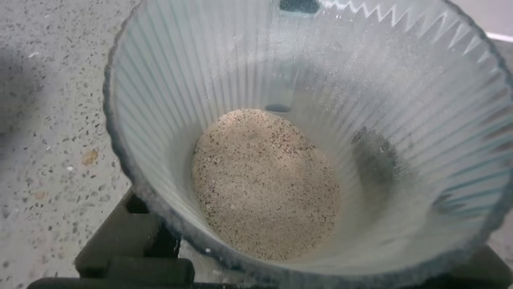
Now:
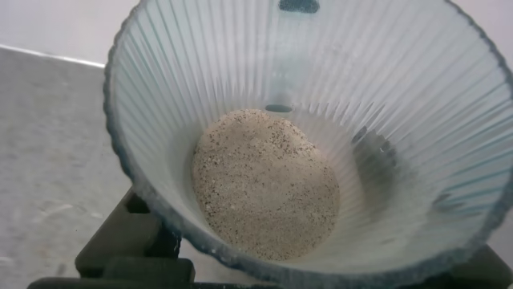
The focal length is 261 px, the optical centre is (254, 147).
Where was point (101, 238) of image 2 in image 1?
on the gripper
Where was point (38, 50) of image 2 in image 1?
out of view
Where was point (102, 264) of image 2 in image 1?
on the gripper
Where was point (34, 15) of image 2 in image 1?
out of view
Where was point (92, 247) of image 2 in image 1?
on the gripper
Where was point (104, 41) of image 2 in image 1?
out of view
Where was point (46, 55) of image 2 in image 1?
out of view
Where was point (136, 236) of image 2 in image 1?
on the gripper
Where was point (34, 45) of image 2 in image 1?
out of view
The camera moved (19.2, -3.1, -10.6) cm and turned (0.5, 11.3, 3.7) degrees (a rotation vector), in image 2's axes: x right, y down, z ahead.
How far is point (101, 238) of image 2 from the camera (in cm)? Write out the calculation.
Same point in image 1: it moves with the camera, so can't triangulate
Estimated depth ≈ 7.1 cm
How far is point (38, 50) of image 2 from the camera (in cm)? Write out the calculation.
Same point in image 1: out of view, so can't triangulate
Estimated depth ≈ 35.0 cm
